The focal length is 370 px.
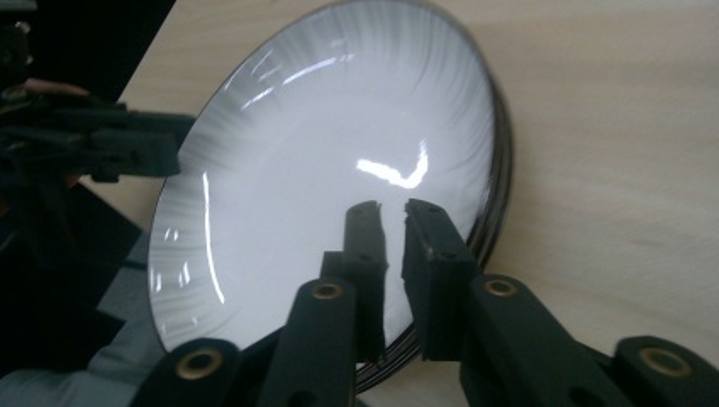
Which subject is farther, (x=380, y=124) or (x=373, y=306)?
(x=380, y=124)

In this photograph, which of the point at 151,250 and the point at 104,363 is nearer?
the point at 151,250

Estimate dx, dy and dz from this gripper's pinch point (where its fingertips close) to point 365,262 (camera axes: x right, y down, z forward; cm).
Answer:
(-0.7, 0.6, -3.6)

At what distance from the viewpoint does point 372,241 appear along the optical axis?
84 millimetres

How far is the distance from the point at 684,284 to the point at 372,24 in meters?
0.160

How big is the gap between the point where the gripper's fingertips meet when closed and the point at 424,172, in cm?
6.2

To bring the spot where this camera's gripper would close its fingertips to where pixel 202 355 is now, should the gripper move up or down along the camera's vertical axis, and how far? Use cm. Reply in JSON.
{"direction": "down", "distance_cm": 1.7}

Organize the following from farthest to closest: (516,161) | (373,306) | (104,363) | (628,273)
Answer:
(104,363) → (516,161) → (628,273) → (373,306)

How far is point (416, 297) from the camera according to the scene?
0.084 metres

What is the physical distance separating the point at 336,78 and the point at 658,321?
0.567ft

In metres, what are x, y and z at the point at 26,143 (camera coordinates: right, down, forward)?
(-0.166, -0.030, 0.182)

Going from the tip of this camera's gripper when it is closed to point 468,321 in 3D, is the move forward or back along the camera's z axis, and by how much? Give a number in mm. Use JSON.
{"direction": "back", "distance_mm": 42}

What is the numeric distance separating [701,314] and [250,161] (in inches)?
8.26

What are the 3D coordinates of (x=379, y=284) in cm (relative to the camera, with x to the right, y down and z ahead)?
(0.4, 1.7, 7.6)

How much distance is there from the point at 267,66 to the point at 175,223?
0.103 m

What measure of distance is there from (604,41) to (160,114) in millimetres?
245

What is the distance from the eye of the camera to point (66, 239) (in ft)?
0.835

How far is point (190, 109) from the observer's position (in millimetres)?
347

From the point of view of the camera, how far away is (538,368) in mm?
49

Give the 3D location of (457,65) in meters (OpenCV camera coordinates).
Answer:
(0.040, -0.056, 0.150)

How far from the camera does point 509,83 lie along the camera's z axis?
0.172m

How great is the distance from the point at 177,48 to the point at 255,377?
46.1 centimetres

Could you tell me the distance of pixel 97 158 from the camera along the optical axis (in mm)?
193

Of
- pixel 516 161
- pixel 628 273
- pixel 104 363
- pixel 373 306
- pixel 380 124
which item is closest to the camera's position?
pixel 373 306

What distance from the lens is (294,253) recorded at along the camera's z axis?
192 millimetres

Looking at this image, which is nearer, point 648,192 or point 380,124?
point 648,192

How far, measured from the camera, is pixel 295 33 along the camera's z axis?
0.201m
